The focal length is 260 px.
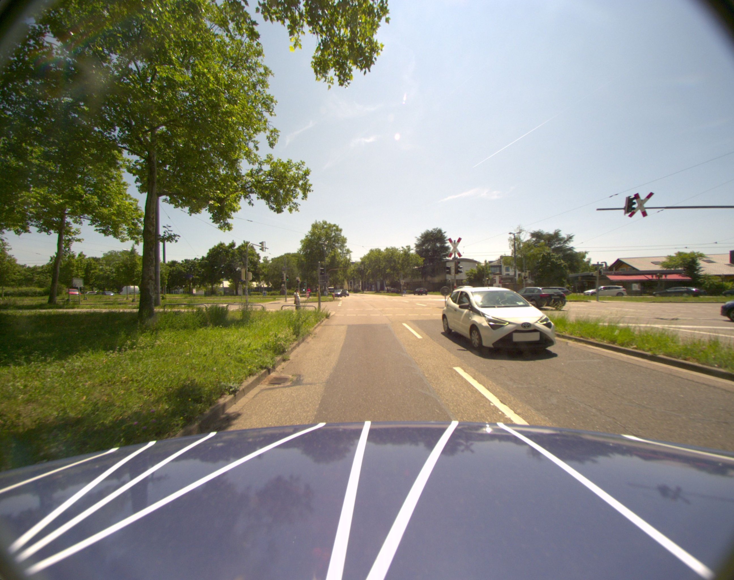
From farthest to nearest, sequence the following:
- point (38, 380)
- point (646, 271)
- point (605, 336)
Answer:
1. point (646, 271)
2. point (605, 336)
3. point (38, 380)

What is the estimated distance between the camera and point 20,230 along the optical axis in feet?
62.3

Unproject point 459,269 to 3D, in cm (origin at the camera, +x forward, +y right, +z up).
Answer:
(7088, 2495, 637)

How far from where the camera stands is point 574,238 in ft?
235

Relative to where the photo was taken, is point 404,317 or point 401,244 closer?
point 404,317

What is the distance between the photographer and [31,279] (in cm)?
5960

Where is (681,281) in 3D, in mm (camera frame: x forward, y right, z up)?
(42341, 51463, 1879)

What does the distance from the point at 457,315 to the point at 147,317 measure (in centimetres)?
1087

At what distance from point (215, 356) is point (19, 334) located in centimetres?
747

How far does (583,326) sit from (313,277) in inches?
2391

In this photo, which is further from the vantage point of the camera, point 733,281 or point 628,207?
point 733,281

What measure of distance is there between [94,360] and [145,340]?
1.67 m

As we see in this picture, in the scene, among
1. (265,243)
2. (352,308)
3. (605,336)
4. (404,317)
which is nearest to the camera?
(605,336)

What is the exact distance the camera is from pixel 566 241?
6773cm

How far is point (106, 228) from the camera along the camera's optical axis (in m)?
21.3

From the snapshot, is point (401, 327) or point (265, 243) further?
point (265, 243)

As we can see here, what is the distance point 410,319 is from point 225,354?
8.41 meters

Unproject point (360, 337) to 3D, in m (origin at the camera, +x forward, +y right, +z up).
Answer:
(8.82, -0.26, -1.51)

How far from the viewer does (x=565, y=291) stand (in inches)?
577

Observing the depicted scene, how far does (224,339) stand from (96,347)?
2786 millimetres

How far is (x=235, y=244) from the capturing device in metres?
55.6

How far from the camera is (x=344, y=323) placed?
39.4 ft

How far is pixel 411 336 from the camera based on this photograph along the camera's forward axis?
8251mm
